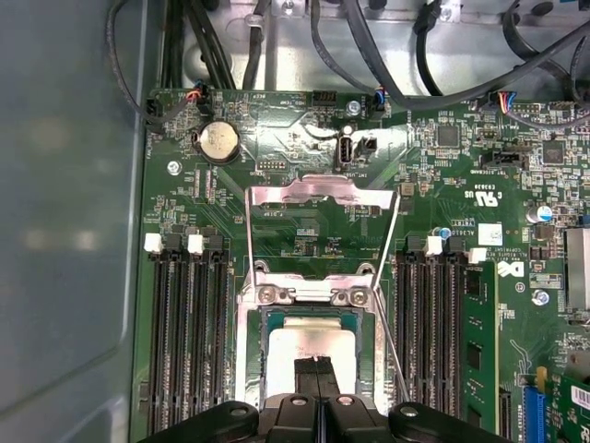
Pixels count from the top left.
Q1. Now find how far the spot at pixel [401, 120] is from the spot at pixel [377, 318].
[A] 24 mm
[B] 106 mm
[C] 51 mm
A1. B

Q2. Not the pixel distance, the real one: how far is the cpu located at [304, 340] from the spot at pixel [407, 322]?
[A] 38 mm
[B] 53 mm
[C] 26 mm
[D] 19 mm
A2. B

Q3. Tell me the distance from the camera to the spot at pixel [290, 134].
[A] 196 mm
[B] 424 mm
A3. A

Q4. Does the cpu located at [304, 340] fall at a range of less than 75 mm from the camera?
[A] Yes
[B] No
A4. B

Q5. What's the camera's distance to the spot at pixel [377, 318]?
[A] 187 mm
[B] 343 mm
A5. A

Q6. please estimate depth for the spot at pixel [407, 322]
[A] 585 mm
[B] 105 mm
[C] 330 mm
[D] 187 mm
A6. D

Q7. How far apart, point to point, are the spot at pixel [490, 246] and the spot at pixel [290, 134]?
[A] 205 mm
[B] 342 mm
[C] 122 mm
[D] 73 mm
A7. C

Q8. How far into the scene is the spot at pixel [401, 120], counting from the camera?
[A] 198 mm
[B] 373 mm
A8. A

